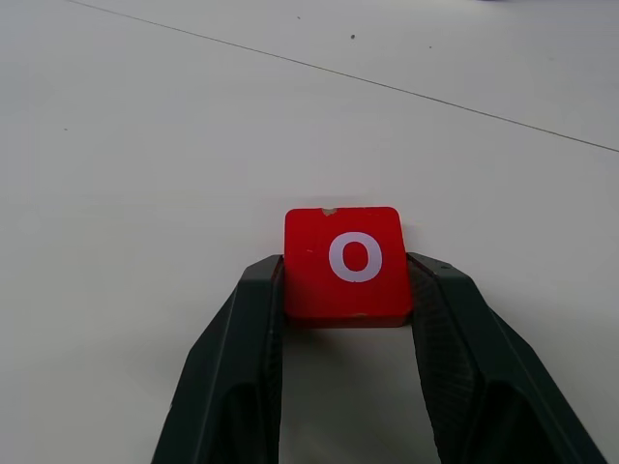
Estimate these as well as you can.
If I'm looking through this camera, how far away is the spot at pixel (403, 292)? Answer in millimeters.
90 mm.
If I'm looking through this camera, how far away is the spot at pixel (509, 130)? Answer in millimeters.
137 mm.
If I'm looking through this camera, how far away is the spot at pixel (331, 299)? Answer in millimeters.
90 mm.
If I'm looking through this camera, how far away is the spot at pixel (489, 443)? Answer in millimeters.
63 mm.
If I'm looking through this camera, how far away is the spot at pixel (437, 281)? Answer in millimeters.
75 mm.
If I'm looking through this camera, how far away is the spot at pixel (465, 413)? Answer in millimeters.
63 mm.
